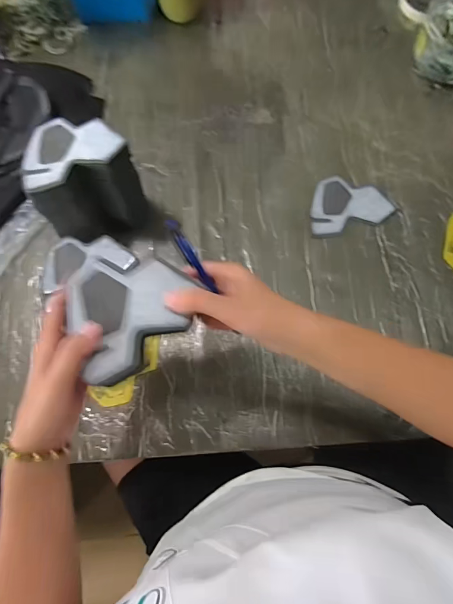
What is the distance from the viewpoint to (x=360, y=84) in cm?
62.8

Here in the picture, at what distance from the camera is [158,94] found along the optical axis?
25.32 inches

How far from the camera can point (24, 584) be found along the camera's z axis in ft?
1.003

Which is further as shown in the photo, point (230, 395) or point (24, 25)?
point (24, 25)

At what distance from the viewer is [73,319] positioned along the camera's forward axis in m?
0.324

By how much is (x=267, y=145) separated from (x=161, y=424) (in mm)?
446

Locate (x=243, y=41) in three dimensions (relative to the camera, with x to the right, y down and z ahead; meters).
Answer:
(0.030, -0.439, 0.661)

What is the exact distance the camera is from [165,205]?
1.860 feet

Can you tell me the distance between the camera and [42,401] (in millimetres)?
303

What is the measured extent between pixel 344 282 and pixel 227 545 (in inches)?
14.31

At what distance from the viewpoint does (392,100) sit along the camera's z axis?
24.09 inches

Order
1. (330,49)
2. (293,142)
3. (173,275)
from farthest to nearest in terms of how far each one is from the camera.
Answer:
(330,49) > (293,142) > (173,275)

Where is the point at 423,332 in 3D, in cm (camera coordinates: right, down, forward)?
(26.2, 4.2, 48.4)

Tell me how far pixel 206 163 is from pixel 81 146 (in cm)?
20.0

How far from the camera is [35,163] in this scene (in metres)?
0.453

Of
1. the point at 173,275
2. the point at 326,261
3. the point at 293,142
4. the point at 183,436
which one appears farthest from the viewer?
the point at 293,142

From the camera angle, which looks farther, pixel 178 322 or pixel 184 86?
pixel 184 86

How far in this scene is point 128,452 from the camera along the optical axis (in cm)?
45.1

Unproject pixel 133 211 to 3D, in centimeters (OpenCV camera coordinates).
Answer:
(-12.9, -12.4, 52.6)

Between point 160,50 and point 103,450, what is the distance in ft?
2.156

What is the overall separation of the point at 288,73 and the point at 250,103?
86 mm

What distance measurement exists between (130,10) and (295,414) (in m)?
0.716
